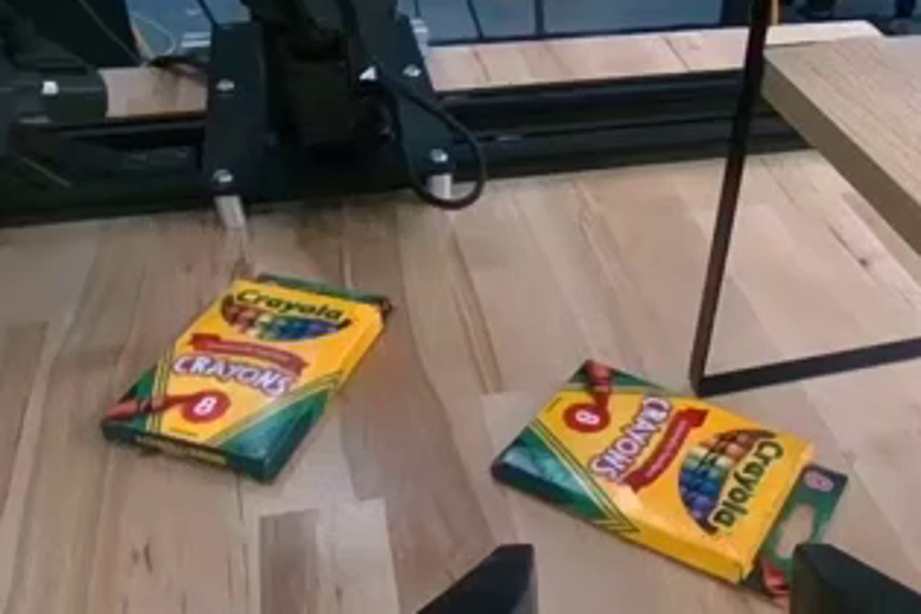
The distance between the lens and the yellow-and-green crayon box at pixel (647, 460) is 34.8 cm.
